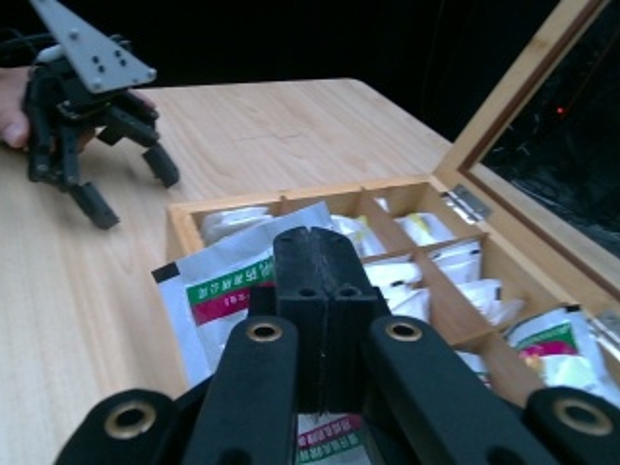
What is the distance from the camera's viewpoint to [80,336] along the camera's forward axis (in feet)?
0.864

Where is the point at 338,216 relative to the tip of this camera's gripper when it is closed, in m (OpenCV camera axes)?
(0.021, -0.019, 0.201)

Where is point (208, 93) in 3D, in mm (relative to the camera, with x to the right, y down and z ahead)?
(-141, -191, 569)

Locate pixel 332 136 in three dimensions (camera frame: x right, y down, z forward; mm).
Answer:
(28, -124, 551)

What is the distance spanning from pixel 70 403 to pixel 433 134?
21.93 inches

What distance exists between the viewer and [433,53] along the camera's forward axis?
153.1 centimetres

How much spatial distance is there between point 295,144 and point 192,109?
5.58 inches

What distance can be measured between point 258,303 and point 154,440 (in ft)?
0.139

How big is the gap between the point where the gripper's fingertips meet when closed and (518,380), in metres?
0.184

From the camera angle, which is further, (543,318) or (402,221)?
(402,221)

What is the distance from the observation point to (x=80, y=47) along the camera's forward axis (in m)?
0.280

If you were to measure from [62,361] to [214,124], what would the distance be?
0.339 m

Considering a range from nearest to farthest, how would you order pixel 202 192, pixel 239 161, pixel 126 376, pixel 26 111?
1. pixel 126 376
2. pixel 26 111
3. pixel 202 192
4. pixel 239 161

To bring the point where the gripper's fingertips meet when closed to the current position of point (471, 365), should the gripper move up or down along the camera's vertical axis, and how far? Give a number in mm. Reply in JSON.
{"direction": "down", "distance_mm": 68}

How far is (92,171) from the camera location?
39.3 cm

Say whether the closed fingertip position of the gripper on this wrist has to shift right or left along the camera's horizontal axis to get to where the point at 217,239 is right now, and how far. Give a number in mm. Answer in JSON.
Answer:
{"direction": "left", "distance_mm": 59}

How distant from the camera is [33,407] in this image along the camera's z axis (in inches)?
8.82

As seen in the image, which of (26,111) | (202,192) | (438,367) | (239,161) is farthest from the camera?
(239,161)

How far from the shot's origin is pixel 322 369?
0.270 feet

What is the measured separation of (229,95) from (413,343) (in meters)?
0.564

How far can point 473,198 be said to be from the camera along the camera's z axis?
347 millimetres

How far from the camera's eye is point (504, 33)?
144.8 cm

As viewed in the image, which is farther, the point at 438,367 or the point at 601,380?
the point at 601,380

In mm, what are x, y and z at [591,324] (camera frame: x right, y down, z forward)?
(175, 57, 277)

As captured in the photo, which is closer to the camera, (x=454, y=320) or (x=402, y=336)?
(x=402, y=336)

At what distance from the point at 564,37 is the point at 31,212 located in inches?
16.92

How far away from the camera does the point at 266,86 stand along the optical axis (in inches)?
24.88
